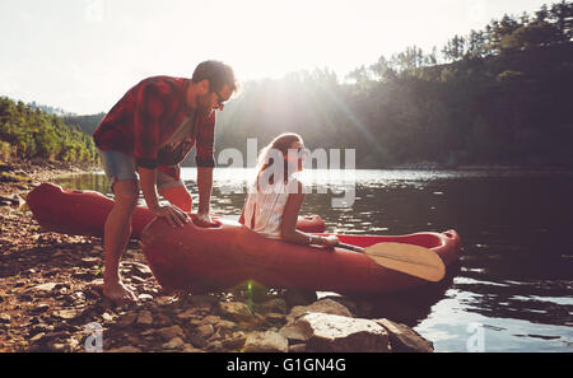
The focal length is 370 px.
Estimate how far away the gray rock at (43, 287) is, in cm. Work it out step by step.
Edges: (34, 288), (56, 284)
Real span ≈ 21.3 cm
Apparent span = sqrt((56 - 34)^2 + (288 - 284)^2) = 22 px
Depth = focal length * real span / apparent span = 370 * 21.3 / 22 = 358.2 cm
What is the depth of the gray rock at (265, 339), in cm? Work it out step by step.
Edges: (244, 341), (288, 341)
Real span ≈ 32.5 cm
Apparent span = 288 - 244 = 44 px
Depth = focal length * real span / apparent span = 370 * 32.5 / 44 = 273.3 cm
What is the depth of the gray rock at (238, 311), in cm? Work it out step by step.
Edges: (220, 310), (252, 312)
Real span ≈ 29.4 cm
Apparent span = sqrt((252 - 220)^2 + (312 - 310)^2) = 32 px
Depth = focal length * real span / apparent span = 370 * 29.4 / 32 = 339.9 cm
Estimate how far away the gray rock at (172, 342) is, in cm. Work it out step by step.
Edges: (162, 347), (183, 341)
Real span ≈ 16.2 cm
Apparent span = sqrt((183 - 162)^2 + (347 - 341)^2) = 22 px
Depth = focal length * real span / apparent span = 370 * 16.2 / 22 = 272.5 cm
